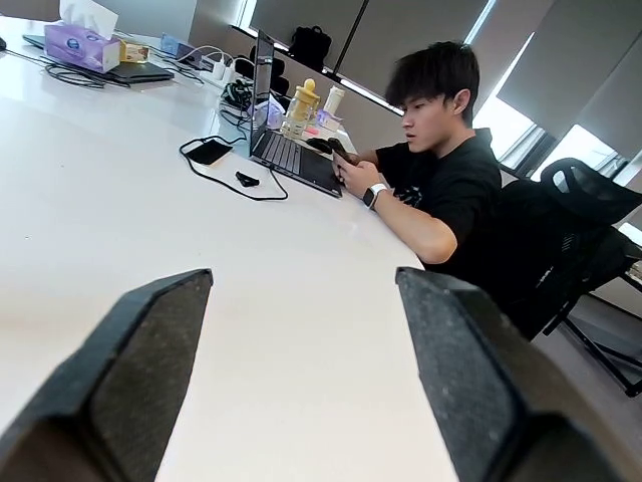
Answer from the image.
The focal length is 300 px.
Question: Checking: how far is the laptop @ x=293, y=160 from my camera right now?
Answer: That's 27.6 inches.

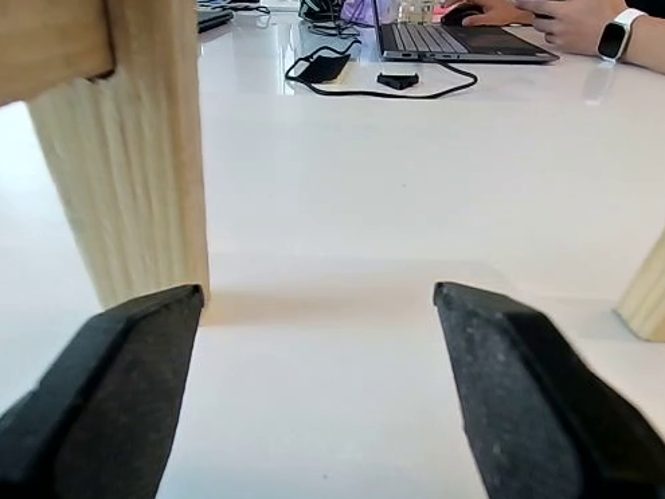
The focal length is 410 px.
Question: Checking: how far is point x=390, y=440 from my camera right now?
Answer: That's 4.5 inches.

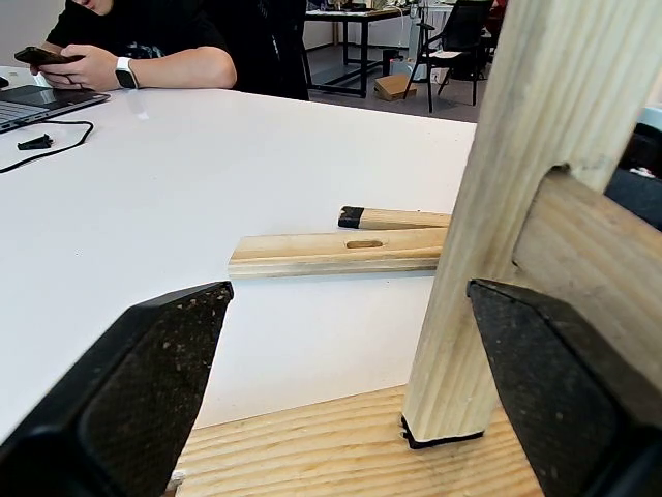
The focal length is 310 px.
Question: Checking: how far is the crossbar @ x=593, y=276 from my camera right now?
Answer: That's 2.9 inches.

